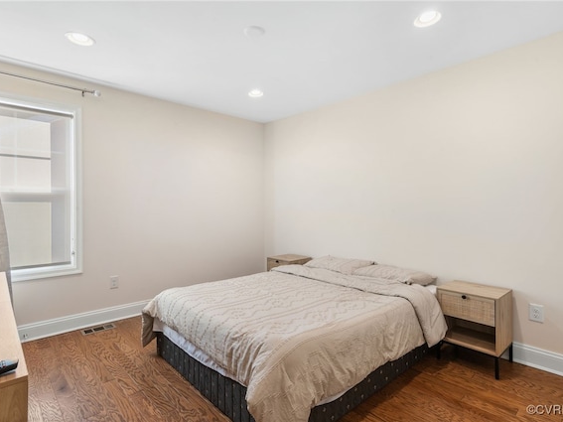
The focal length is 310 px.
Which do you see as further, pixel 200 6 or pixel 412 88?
pixel 412 88

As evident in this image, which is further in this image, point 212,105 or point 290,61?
point 212,105

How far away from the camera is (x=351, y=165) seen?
369 centimetres

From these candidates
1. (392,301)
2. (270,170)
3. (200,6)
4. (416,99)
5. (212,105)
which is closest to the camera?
(200,6)

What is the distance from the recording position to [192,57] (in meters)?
2.59

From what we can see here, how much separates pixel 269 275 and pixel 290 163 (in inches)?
70.1

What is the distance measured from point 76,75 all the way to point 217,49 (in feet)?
5.08

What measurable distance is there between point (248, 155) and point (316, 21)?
260cm

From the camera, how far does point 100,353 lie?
259cm

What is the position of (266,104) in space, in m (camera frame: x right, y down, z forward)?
(-0.19, -1.32, 3.86)

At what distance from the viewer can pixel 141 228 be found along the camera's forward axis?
350cm

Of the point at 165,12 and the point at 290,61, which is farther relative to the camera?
the point at 290,61

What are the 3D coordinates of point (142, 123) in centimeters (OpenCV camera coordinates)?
(-158, -99, 348)

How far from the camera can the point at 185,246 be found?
3.89 metres

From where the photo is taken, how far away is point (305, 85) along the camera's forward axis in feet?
10.7

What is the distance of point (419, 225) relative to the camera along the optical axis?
3101 mm

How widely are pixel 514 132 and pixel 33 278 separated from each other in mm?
4378

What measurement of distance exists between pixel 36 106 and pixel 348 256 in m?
3.56

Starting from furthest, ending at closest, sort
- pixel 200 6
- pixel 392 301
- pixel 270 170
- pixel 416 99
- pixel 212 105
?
pixel 270 170 > pixel 212 105 > pixel 416 99 > pixel 392 301 > pixel 200 6

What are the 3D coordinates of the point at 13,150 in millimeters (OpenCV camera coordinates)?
(-2499, -564, 2812)

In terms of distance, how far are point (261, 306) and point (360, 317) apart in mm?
691

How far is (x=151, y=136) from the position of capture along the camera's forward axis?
356cm

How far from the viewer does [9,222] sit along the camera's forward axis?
9.12ft
